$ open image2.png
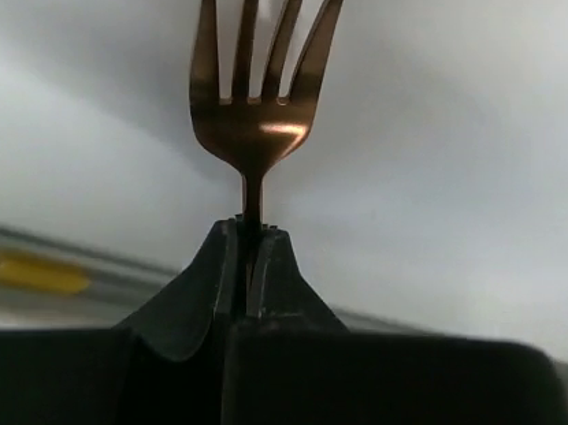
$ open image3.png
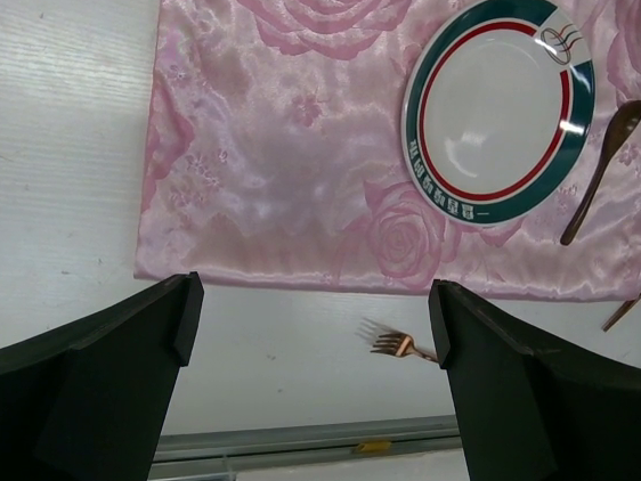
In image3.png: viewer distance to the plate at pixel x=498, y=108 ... 401 mm
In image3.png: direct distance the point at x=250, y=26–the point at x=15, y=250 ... 236 mm
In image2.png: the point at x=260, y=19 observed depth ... 112 mm
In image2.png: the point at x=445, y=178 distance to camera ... 173 mm
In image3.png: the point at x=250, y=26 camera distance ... 321 mm
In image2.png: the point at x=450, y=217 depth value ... 194 mm
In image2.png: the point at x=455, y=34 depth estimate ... 124 mm
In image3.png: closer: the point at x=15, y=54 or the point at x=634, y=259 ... the point at x=15, y=54
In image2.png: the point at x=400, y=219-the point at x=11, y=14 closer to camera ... the point at x=11, y=14
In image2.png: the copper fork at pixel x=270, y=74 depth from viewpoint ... 115 mm
